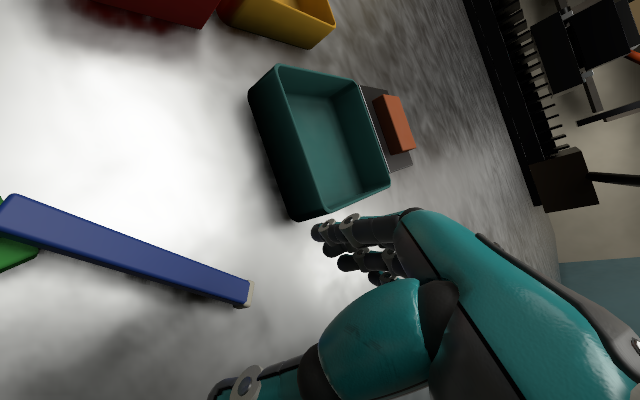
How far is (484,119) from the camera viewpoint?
4.146 feet

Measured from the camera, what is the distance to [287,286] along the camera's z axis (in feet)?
0.74

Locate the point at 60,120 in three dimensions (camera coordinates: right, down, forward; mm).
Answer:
(-140, -43, 147)

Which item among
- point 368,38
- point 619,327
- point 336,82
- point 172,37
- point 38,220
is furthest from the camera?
point 368,38

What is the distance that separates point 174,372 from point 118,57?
7.77 inches

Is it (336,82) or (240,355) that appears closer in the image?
(240,355)

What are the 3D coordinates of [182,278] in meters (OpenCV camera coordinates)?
(-0.077, 0.044, 0.152)

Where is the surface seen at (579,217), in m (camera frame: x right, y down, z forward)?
(2.975, 0.201, 3.125)

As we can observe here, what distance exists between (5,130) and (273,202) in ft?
0.52

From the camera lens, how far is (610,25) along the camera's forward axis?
1467 millimetres

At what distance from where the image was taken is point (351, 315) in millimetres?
59

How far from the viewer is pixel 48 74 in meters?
0.15

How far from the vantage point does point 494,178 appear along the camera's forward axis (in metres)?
1.06

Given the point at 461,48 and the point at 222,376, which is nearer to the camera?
the point at 222,376

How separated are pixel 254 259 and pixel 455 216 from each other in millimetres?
518

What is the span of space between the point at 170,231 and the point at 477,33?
2406 millimetres

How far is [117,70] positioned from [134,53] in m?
0.02

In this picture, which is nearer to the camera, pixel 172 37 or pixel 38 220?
pixel 38 220

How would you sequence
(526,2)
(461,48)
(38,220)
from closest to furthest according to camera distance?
1. (38,220)
2. (461,48)
3. (526,2)

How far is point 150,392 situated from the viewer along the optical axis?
14.6 cm

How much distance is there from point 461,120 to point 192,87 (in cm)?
89.9

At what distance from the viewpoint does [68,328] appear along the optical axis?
0.13 m

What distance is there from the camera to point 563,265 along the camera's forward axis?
2188mm
